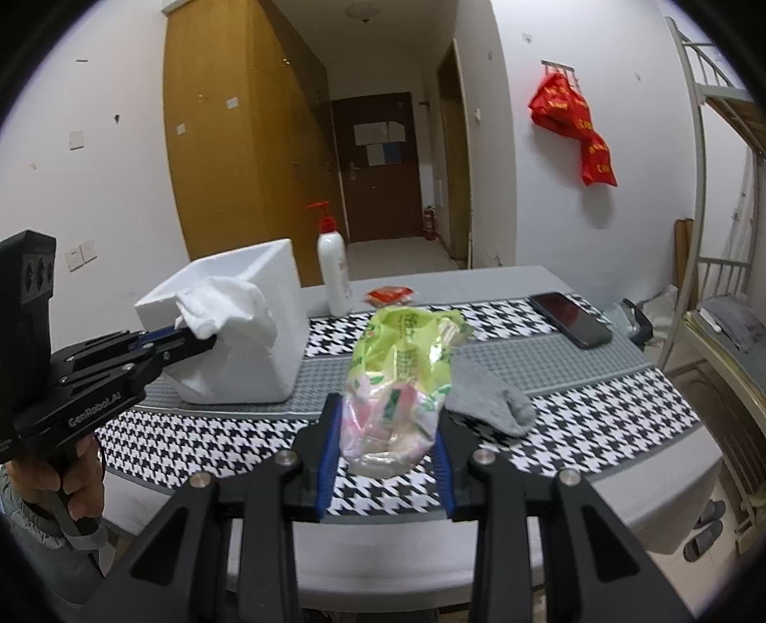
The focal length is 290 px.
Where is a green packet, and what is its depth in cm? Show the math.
Location: (402, 374)
Edges: (348, 373), (443, 405)
Size in pixels = √((443 − 348)² + (405 − 373)²) = 100 px
True size ≈ 3.9 cm
Distance = focal length × true size / size in pixels = 290 × 3.9 / 100 = 11.3 cm
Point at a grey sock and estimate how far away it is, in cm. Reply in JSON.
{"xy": [489, 403], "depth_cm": 26.7}
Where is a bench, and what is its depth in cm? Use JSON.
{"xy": [479, 283], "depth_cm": 57.4}
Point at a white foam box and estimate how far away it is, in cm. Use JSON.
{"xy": [253, 373], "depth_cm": 31.1}
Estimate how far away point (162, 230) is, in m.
1.205
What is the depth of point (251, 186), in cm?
129.0
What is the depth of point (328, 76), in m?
2.754
